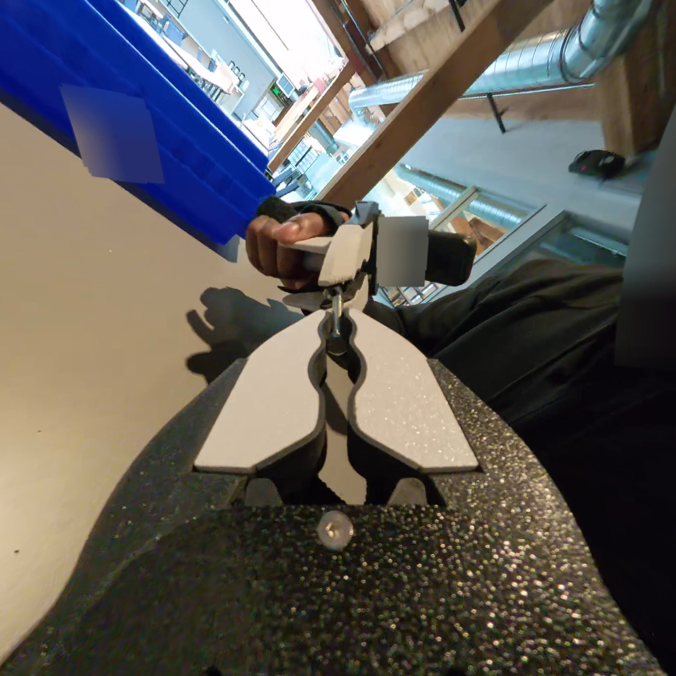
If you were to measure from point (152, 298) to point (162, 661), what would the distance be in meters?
0.226

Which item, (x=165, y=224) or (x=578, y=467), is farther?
(x=165, y=224)

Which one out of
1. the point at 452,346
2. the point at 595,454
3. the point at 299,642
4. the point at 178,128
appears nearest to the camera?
the point at 299,642

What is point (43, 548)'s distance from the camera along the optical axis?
9.8cm

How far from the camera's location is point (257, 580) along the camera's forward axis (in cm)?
4.4

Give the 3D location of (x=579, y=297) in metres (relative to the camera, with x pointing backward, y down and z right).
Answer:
(-0.342, -0.049, 0.292)

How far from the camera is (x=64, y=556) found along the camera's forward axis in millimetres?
100

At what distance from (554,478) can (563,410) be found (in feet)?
0.210

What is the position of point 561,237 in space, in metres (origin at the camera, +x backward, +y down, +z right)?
(-2.170, -0.766, 1.706)

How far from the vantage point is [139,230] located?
25.8cm

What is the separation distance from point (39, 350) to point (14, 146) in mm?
190

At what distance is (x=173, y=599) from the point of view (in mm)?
42

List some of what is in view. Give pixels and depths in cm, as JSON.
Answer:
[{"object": "blue plastic bin", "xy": [164, 110], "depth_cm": 27.1}, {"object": "beige table", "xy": [73, 329], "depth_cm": 15.5}]

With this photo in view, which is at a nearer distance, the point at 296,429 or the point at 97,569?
the point at 97,569

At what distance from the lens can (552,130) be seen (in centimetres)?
256.1

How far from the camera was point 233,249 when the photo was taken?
0.389m

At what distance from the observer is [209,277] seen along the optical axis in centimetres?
29.4

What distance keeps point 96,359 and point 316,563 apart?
0.169 meters
